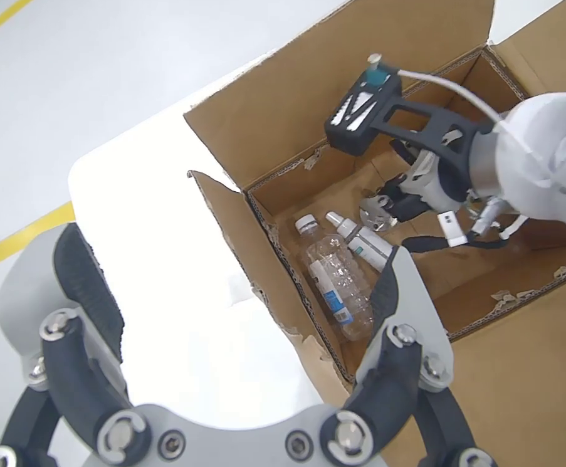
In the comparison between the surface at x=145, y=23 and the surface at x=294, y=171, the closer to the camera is the surface at x=294, y=171.
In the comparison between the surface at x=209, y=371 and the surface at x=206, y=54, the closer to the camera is the surface at x=209, y=371.
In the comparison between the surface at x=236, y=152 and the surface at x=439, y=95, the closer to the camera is the surface at x=236, y=152.
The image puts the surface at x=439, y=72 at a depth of 13 inches.
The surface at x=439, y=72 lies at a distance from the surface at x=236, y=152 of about 9 inches.
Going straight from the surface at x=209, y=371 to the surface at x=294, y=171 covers 14 inches.
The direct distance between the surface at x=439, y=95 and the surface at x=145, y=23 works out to 60 inches.
